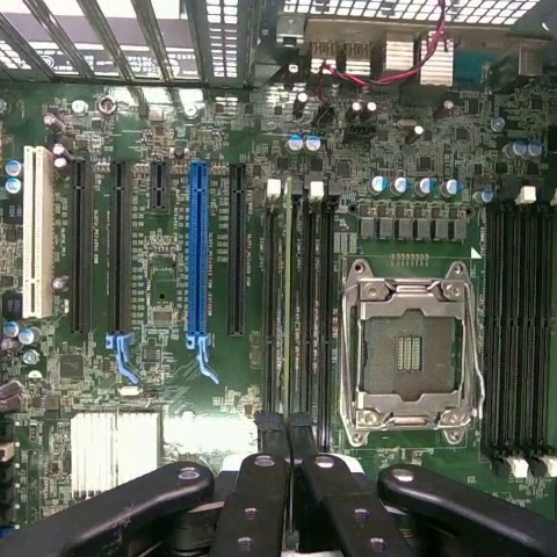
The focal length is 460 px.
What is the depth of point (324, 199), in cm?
23.9
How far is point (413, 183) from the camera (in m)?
0.254
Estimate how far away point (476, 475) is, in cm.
25.9
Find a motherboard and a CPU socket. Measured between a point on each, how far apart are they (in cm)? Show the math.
Motherboard: pixel (224, 258), depth ~ 24.8 cm
CPU socket: pixel (410, 368), depth ~ 25.3 cm
Offset in the image plane ~ 11.9 cm
Depth offset = 25.3 - 24.8 = 0.5 cm
Total distance = sqrt(offset in the image plane**2 + depth offset**2) = sqrt(11.9**2 + 0.5**2) = 11.9 cm
